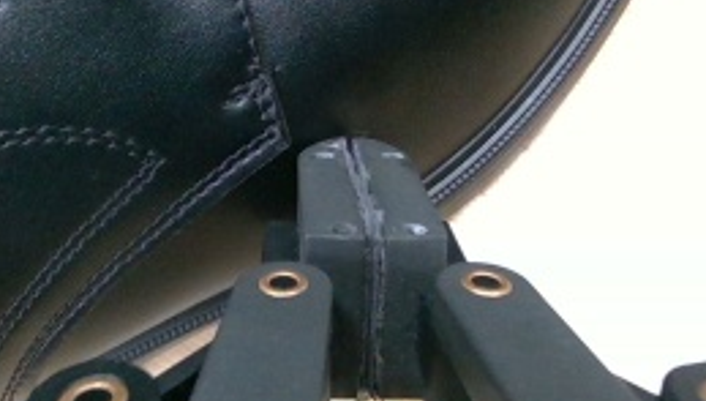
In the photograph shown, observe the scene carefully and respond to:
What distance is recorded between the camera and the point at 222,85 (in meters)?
0.089

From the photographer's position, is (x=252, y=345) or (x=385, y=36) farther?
(x=385, y=36)

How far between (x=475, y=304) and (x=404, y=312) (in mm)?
15

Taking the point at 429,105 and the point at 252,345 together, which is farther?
the point at 429,105

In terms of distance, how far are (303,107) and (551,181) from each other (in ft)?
0.212

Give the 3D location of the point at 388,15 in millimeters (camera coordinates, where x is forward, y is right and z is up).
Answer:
(98, 6, 31)

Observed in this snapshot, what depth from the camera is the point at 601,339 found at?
0.411 feet

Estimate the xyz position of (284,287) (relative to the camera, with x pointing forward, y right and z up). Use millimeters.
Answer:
(72, -8, -11)

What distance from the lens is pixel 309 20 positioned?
0.305ft

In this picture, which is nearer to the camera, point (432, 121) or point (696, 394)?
point (696, 394)

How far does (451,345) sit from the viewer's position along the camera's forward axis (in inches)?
2.78

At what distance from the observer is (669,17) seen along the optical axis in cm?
13.7

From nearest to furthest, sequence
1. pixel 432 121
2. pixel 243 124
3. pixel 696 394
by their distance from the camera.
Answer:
pixel 696 394, pixel 243 124, pixel 432 121

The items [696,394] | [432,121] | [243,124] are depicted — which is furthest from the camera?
[432,121]

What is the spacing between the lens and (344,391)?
8.5 centimetres

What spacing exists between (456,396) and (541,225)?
0.220ft

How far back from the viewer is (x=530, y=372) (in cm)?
6.1

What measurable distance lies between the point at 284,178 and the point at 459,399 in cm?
4.4

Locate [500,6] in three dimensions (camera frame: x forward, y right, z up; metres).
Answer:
(0.111, 0.027, 0.036)

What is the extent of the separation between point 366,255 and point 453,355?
0.057 feet

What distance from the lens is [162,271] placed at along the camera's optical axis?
0.309 feet

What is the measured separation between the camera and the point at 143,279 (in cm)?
9.3

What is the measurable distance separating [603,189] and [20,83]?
114 mm
